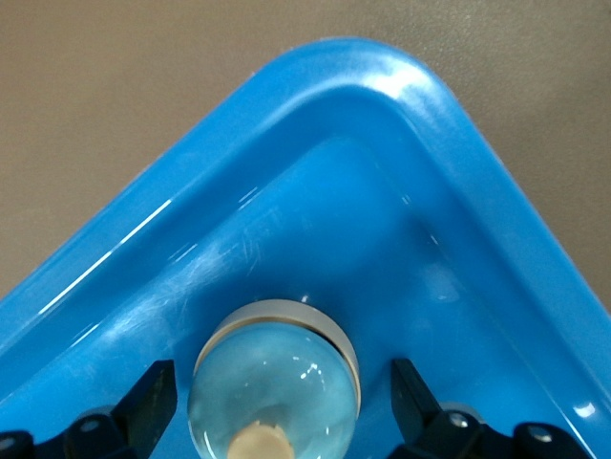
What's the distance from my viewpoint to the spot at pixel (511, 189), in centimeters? 10.2 centimeters, roughly.
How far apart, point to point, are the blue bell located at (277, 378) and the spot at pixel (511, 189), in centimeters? About 8.7 centimeters.
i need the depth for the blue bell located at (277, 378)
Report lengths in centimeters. Looks like 11.1 centimeters.
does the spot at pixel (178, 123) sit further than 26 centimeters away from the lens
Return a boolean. False
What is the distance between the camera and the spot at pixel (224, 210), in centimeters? Its depth is about 13.3 centimeters.
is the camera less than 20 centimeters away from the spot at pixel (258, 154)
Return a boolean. True
